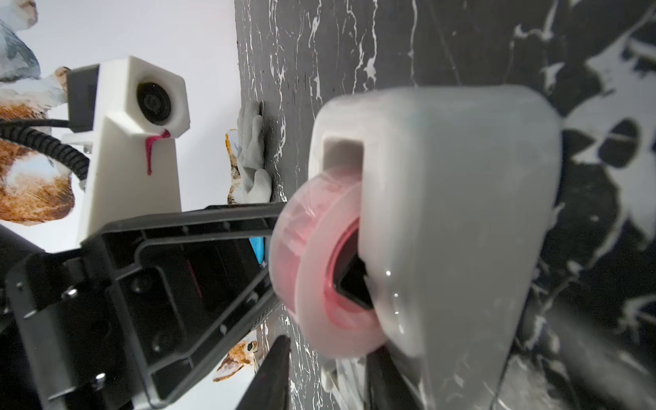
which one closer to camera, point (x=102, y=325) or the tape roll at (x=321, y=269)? The closer one is the tape roll at (x=321, y=269).
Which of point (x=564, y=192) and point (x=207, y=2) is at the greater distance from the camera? The farther one is point (x=207, y=2).
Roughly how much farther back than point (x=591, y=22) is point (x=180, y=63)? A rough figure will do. It's 396 mm farther away.
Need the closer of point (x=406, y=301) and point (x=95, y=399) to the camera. Point (x=406, y=301) is in front.
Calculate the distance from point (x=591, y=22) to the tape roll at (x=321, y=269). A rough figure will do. Just about 85 mm.
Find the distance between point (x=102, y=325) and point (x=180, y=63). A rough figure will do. Just about 486 mm.
